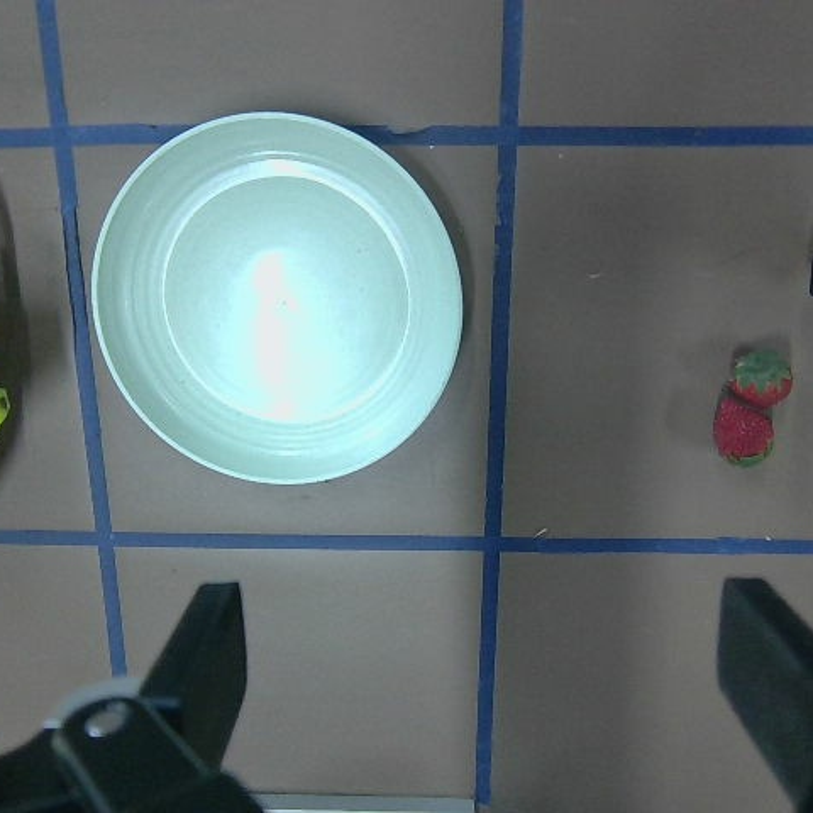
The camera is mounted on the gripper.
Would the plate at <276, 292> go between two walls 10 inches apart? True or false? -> true
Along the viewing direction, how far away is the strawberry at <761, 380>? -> 42.7 centimetres
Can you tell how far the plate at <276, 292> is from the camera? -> 43.8 centimetres
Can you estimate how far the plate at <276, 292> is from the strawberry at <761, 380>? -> 26.8 centimetres
